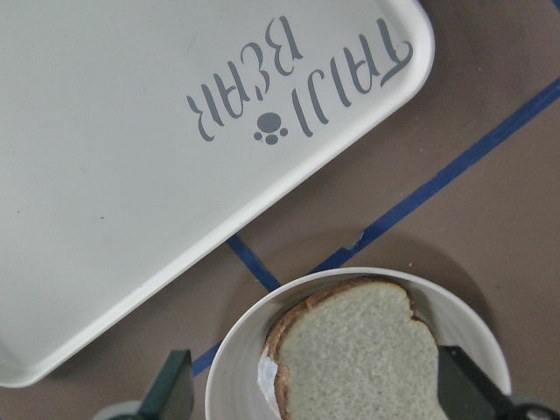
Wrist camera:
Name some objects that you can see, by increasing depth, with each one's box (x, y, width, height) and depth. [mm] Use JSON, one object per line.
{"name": "bread slice", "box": [265, 277, 181, 143], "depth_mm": 239}
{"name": "white plastic tray", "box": [0, 0, 434, 387], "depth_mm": 259}
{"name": "white bowl", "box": [206, 268, 305, 152], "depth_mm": 280}

